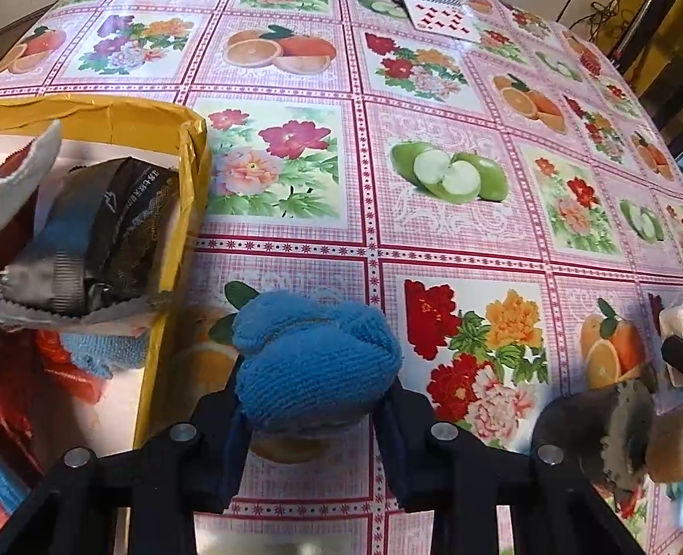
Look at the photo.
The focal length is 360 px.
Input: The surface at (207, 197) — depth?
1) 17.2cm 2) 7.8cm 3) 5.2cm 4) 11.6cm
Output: 1
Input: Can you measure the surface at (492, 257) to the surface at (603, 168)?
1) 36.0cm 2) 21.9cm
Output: 2
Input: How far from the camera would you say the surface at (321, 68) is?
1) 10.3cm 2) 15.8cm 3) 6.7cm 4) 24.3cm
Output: 4
